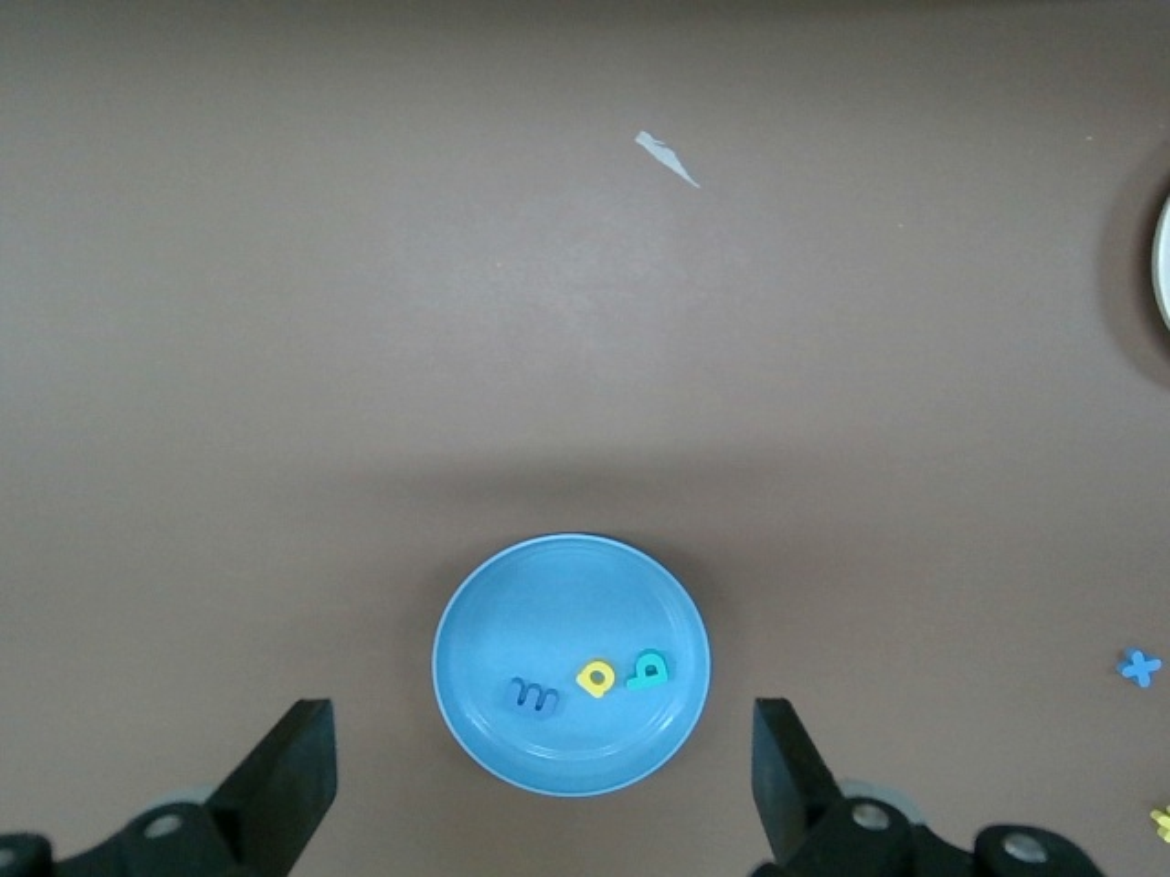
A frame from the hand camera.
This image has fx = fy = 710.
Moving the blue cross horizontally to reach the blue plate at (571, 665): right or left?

left

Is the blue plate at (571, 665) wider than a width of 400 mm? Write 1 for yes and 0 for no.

0

